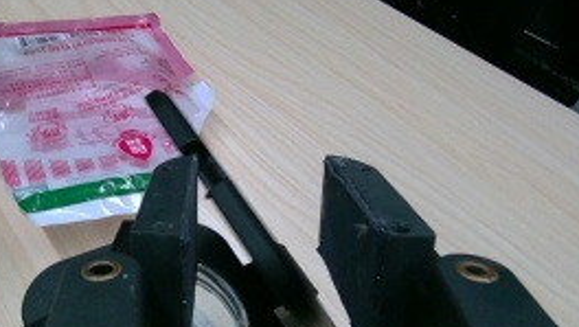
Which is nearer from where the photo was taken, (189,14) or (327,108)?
(327,108)

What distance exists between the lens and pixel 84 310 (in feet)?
0.19

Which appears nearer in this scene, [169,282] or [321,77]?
[169,282]

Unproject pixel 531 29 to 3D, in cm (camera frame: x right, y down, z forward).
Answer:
(91.2, -51.2, 196.2)

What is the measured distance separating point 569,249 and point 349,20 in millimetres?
311

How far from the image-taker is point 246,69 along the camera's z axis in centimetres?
41.8

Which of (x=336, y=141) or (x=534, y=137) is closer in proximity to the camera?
(x=336, y=141)

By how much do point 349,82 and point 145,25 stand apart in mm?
189

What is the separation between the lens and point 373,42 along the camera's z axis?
515 millimetres

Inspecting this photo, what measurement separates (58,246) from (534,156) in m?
0.38

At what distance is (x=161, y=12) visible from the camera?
45.8 centimetres

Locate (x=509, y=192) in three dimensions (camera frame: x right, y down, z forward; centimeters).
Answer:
(16.3, 2.1, 38.5)

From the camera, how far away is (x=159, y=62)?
34.4 cm

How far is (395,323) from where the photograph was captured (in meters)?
0.08

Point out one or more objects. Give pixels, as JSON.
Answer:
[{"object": "black spoon", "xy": [229, 216]}]

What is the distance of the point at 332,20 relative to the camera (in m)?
0.53

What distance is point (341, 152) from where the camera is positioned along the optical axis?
14.43 inches

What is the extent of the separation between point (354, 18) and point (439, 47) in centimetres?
9.7
